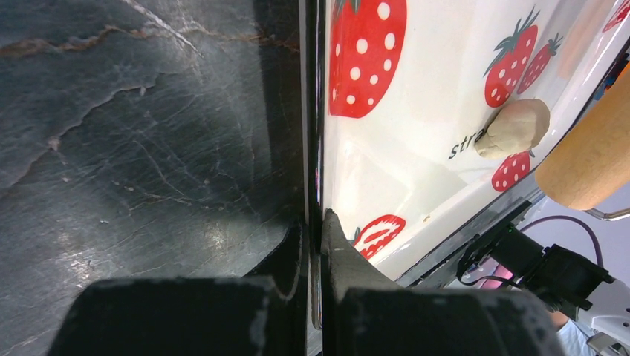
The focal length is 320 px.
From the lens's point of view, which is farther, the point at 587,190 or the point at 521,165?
the point at 521,165

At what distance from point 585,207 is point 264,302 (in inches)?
9.49

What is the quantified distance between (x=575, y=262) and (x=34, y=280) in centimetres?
56.3

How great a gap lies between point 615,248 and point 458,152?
2.257ft

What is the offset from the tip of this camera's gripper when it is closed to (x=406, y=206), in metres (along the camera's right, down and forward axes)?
(0.060, 0.000, 0.069)

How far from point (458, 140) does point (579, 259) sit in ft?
1.24

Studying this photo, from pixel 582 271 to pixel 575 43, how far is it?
334mm

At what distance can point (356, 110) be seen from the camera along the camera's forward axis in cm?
12.9

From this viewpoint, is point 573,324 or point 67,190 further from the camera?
point 573,324

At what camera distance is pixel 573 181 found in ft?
0.64

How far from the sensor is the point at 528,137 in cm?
21.7

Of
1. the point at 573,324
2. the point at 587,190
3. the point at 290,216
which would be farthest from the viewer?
the point at 573,324

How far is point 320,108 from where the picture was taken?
111 mm

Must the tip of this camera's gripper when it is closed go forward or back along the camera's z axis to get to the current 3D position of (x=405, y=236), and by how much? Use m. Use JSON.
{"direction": "forward", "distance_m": 0.103}

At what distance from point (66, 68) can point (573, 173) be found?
243mm

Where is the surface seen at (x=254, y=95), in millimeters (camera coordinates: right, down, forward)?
(-20, -26, 97)

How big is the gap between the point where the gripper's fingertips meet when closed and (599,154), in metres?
0.17

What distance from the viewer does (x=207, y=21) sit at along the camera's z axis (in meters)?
0.08

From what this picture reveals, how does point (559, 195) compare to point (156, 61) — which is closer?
point (156, 61)

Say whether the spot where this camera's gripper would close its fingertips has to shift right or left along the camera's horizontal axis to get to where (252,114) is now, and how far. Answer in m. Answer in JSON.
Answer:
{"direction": "left", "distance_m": 0.019}

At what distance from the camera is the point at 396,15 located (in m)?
0.11

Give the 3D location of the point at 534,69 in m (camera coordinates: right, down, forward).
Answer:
(0.149, -0.077, 0.222)

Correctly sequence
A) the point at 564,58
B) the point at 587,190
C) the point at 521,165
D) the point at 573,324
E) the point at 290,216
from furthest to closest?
1. the point at 573,324
2. the point at 521,165
3. the point at 564,58
4. the point at 587,190
5. the point at 290,216

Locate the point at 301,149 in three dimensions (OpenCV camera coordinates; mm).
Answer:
(-7, -12, 124)

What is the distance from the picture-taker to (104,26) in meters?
0.07

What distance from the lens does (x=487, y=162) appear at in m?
0.27

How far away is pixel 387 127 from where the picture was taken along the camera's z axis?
0.491ft
